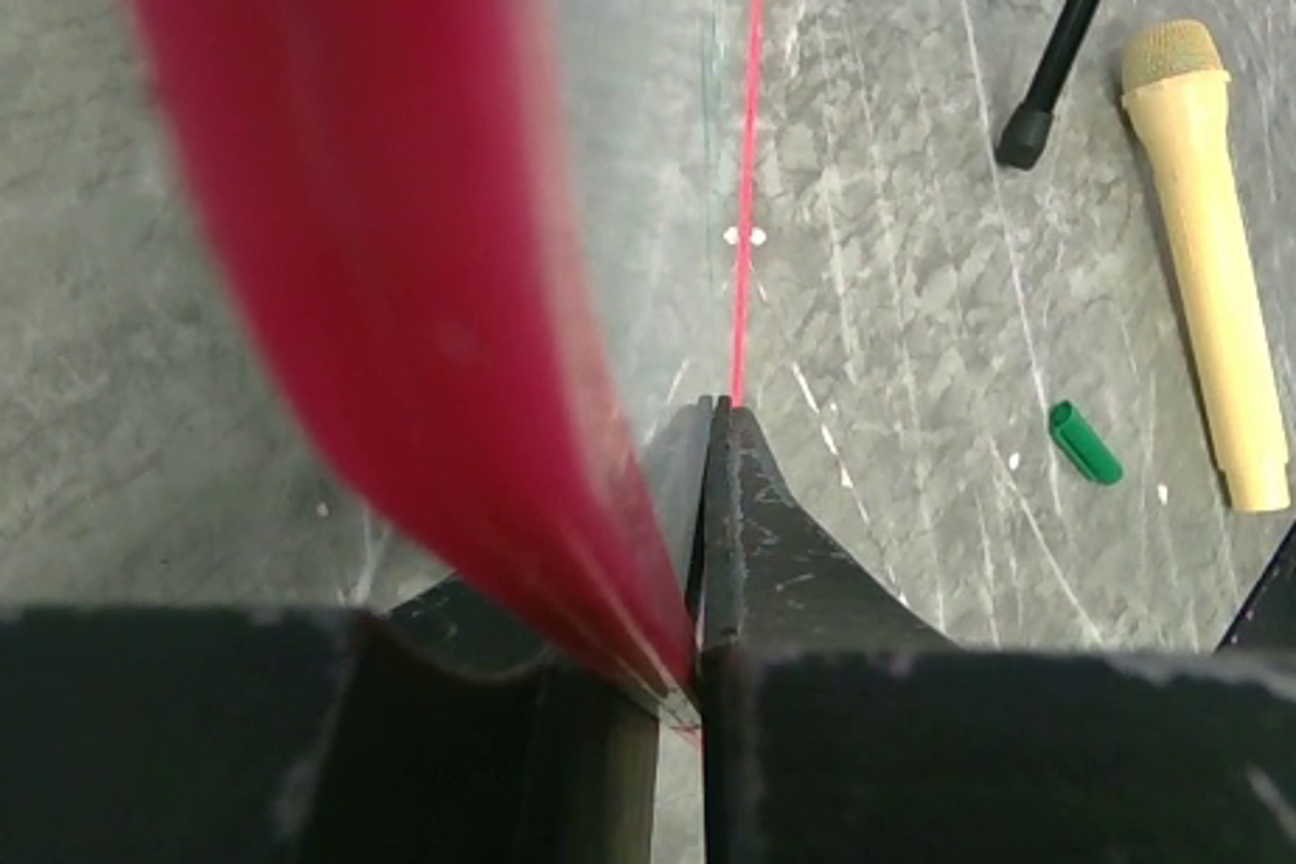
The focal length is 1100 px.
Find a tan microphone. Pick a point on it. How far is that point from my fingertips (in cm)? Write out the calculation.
Where the fingertips would meet: at (692, 432), depth ≈ 14.9 cm
Tan microphone: at (1173, 82), depth ≈ 50.8 cm
Ahead = object depth − fingertip depth = 50.8 − 14.9 = 35.9 cm
Right of the fingertips ≈ 20.9 cm
Down from the fingertips ≈ -11.9 cm
Straight-line distance = √(ahead² + right² + down²) = √(35.9² + 20.9² + (-11.9)²) = 43.2 cm
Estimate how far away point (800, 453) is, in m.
0.35
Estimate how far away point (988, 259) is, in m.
0.44
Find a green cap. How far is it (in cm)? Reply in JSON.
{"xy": [1072, 433], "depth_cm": 44.2}
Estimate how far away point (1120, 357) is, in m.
0.49
